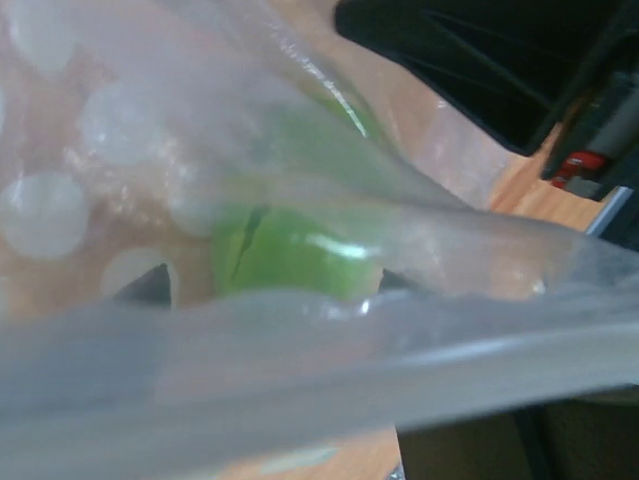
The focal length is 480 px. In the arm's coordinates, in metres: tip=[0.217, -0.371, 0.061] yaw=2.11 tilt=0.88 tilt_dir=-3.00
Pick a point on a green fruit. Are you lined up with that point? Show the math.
Green fruit: pixel (289, 253)
Spot straight below the gripper: (224, 255)
Error right in the image ≈ 0.025 m
Error up in the image ≈ 0.000 m
Image right, in the arm's axes = (cos(yaw), sin(yaw)) = (cos(2.11), sin(2.11)) = (-0.513, 0.858)
Image up, in the arm's axes = (-sin(yaw), cos(yaw)) = (-0.858, -0.513)
Move = error right × image right + error up × image up = 0.025 × (-0.513, 0.858) + 0.000 × (-0.858, -0.513) = (-0.013, 0.021) m
Target = tip + move = (0.217, -0.371) + (-0.013, 0.021) = (0.204, -0.350) m
Length of the move = √((-0.013)² + 0.021²) = 0.025 m
Lined up (within 0.02 m)? 0.025 ≥ 0.02, so no
